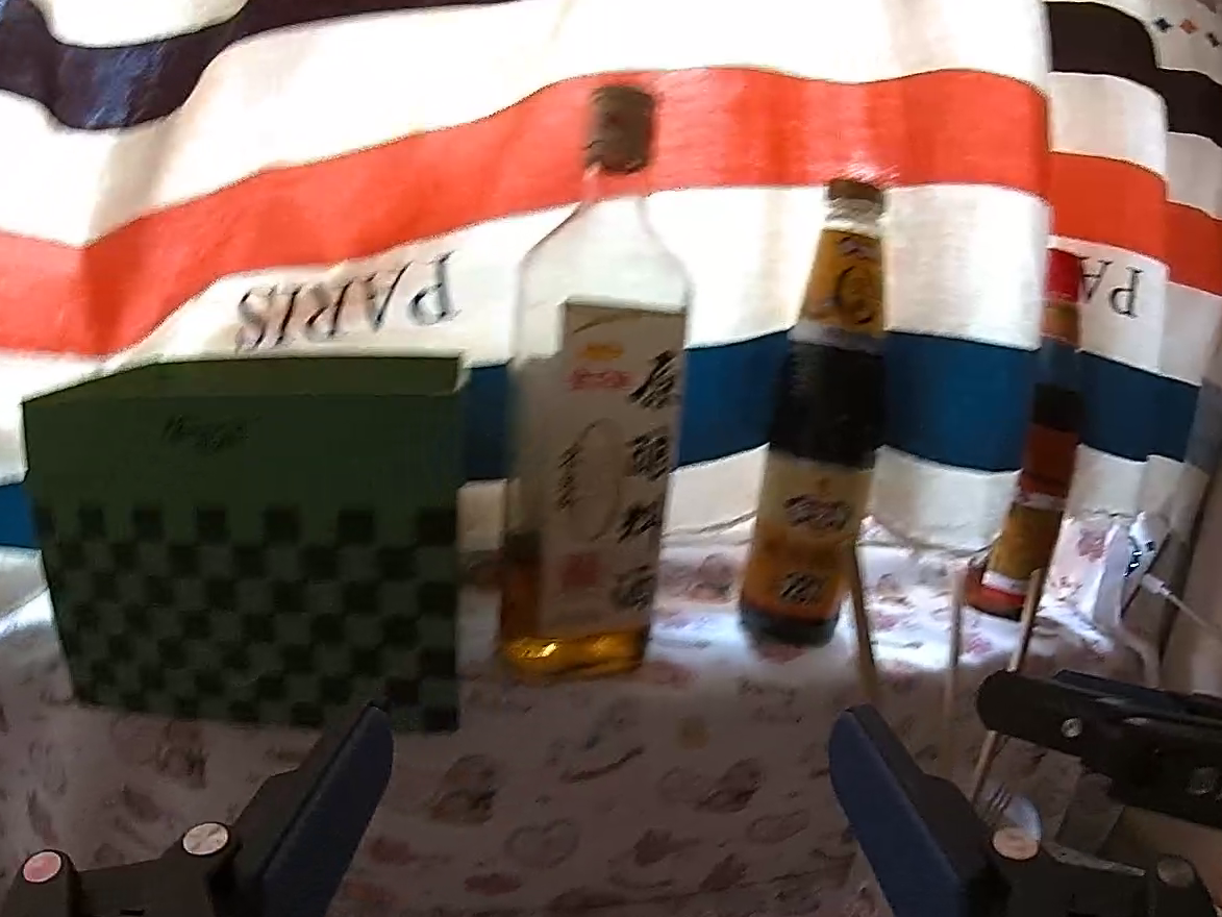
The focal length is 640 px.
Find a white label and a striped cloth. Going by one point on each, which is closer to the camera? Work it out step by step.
White label: pixel (611, 424), depth ≈ 24.5 cm
Striped cloth: pixel (270, 96), depth ≈ 19.8 cm
Compare the depths: 19.8 < 24.5
Closer: striped cloth
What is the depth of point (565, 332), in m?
0.226
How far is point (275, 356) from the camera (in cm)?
28.6
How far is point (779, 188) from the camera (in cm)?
27.5
